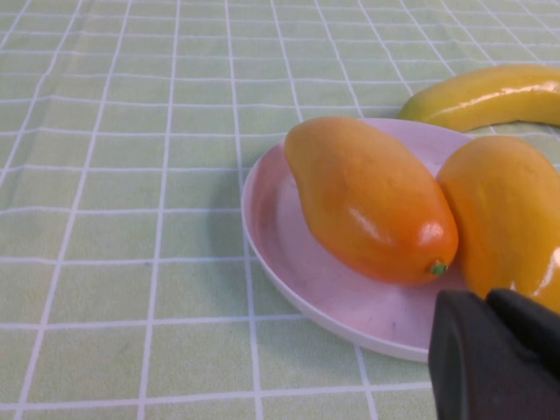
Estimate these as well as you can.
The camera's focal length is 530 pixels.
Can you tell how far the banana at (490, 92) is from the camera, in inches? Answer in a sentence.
The banana at (490, 92) sits about 15.3 inches away.
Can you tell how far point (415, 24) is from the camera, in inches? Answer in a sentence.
Point (415, 24) sits about 21.8 inches away.
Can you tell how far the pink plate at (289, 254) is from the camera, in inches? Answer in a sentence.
The pink plate at (289, 254) sits about 11.5 inches away.
